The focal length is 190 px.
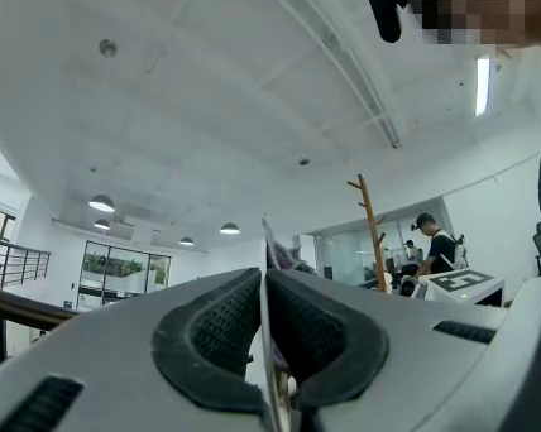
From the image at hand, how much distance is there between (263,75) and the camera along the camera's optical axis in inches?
86.16

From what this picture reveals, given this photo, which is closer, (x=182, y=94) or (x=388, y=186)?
(x=182, y=94)

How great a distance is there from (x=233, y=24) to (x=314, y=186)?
3.976m

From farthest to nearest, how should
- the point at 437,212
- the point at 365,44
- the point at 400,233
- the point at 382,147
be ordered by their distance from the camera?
the point at 400,233 > the point at 382,147 > the point at 437,212 > the point at 365,44

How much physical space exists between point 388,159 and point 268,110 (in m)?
2.790

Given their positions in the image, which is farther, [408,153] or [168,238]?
[168,238]

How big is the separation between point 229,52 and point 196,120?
141.6cm

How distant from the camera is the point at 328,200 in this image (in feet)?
15.055

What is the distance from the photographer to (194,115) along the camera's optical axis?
110.48 inches

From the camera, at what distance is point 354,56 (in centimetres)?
163.6

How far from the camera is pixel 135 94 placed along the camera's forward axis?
2.204m

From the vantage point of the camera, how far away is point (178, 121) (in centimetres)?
291.5

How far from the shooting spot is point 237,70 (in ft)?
6.786

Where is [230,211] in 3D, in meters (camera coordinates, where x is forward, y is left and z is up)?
(6.388, 1.338, 0.131)

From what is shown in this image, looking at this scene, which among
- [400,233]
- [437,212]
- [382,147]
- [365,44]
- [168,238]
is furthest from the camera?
[168,238]

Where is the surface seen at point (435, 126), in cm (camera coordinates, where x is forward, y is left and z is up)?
(292.9, -342.1, 163.1)

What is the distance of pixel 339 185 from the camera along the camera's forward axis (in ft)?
14.437

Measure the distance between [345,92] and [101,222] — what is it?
7032 millimetres

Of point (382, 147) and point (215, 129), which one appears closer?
point (215, 129)

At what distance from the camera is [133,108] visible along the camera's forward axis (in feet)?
8.022

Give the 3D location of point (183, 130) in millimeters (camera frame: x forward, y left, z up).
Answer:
(3137, 1644, 1563)

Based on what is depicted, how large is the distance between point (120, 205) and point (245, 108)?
210.88 inches

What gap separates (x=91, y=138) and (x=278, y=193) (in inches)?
195.23
